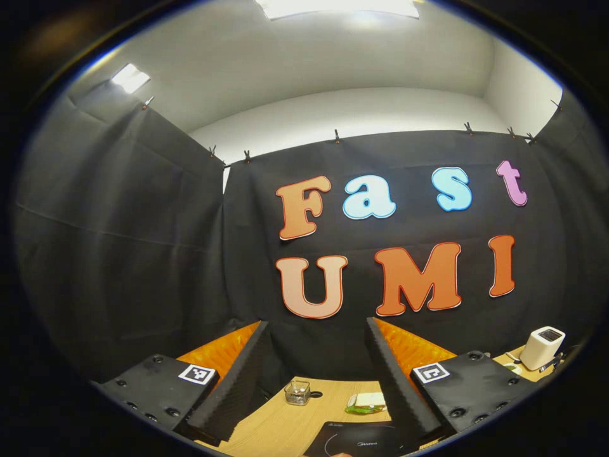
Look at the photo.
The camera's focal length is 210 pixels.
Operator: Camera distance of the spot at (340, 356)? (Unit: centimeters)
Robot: ~64.6 cm
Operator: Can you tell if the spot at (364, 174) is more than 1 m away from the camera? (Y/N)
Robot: N
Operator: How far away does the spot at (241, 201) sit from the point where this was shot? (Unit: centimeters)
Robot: ~90.4 cm
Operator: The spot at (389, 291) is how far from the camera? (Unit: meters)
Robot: ~0.620 m
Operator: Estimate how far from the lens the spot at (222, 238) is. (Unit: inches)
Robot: ~35.2 in
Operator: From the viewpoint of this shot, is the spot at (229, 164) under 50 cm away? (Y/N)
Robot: N
